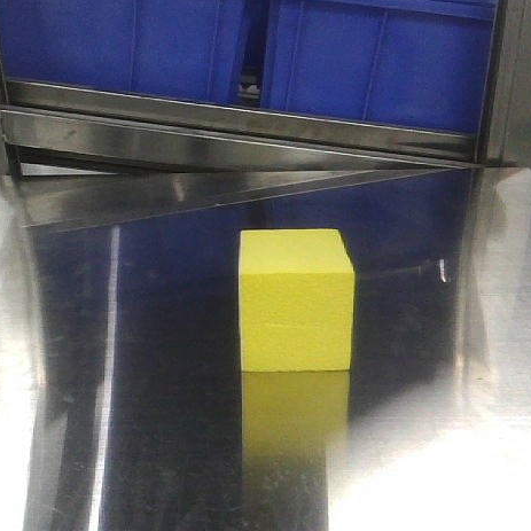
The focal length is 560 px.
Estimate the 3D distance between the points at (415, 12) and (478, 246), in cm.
29.6
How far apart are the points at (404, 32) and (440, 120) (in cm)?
12.1
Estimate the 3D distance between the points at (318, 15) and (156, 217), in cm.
32.2
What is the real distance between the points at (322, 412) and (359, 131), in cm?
46.6
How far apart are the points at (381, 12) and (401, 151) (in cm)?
16.9
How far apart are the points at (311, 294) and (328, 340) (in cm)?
2.9
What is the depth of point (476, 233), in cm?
71.7
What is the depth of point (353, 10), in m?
0.679
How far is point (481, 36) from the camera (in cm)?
69.0
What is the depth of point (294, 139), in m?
0.705
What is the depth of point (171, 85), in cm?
73.8
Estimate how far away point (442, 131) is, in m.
0.727
